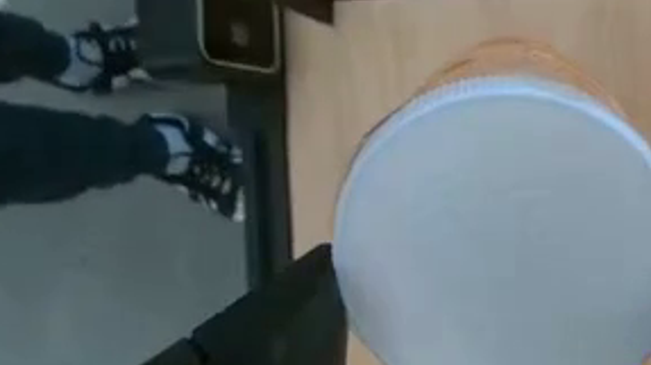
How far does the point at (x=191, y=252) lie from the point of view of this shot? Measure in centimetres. Depth: 122.5 centimetres.
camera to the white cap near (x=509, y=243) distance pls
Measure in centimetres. 8.3 centimetres, roughly.
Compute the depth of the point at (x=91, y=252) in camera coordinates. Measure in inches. Estimated at 51.5 inches.
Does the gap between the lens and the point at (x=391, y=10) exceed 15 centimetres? yes
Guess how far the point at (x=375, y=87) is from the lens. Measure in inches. The camera is 8.6 inches from the point at (x=375, y=87).
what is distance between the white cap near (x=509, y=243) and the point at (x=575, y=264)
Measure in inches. Roughly 0.3 inches.
